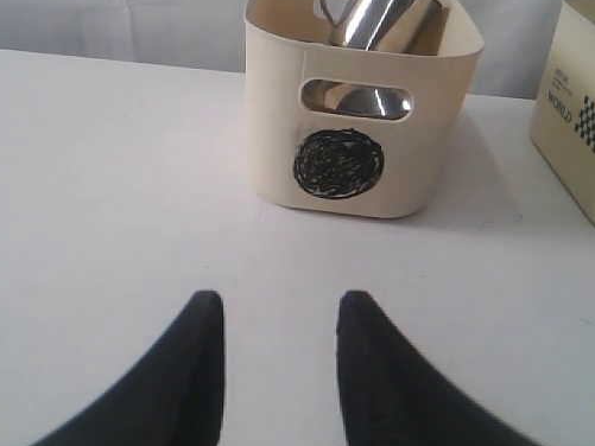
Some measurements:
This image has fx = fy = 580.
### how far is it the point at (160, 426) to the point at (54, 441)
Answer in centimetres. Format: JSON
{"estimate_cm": 1.2}

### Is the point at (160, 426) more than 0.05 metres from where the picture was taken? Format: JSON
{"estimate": true}

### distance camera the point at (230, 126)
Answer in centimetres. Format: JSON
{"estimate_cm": 58.7}

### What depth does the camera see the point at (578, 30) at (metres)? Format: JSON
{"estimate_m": 0.521}

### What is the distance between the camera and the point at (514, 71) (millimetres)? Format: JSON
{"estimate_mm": 752}

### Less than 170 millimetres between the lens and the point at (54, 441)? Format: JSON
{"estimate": true}

